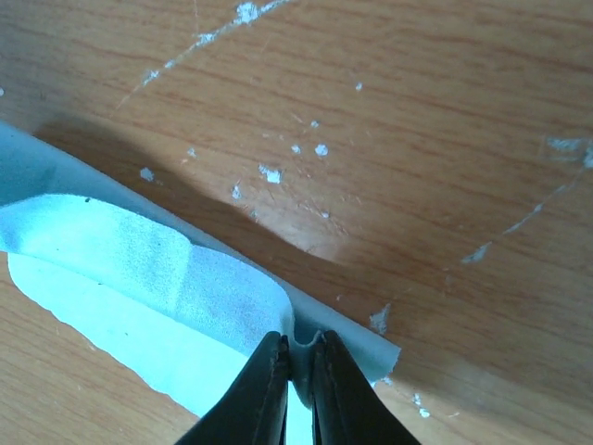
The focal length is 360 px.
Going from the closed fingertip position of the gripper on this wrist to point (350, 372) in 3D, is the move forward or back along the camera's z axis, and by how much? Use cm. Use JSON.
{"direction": "back", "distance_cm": 2.6}

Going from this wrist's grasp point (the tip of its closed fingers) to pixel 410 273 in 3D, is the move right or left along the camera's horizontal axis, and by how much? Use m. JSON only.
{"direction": "right", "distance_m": 0.027}

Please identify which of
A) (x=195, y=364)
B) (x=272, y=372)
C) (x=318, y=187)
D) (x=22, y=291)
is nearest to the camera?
(x=272, y=372)

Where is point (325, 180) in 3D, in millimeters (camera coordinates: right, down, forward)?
(8, -10, 93)

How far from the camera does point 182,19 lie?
95 millimetres

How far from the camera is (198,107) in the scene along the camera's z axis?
0.099 m

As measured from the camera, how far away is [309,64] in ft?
0.286

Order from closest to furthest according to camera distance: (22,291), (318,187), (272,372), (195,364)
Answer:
(272,372), (318,187), (195,364), (22,291)

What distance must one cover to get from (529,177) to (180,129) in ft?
0.292

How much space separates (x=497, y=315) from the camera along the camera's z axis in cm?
8.7

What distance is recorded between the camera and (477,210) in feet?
0.272

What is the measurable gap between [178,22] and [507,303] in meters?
0.109

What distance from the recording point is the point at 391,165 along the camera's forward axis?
0.285 ft

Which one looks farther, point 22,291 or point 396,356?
point 22,291

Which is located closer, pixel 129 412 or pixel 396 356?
pixel 396 356

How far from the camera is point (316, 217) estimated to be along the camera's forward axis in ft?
0.315

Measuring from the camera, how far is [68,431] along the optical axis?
158 mm

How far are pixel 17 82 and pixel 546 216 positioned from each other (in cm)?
15.9

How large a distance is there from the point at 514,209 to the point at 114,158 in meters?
0.112

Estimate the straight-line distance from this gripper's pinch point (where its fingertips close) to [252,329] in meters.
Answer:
0.015

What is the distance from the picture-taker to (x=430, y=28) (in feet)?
0.253

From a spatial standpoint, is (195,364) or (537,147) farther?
(195,364)

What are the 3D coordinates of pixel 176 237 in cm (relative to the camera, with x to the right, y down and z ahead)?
(-3.4, 0.5, 10.3)

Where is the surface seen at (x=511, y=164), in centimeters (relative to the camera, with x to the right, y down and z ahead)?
(4.7, -1.2, 7.8)

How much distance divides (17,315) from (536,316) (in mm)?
185

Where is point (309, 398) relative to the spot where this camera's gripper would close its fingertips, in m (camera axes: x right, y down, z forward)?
(0.002, 0.011, -0.008)

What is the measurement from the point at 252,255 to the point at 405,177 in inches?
1.87
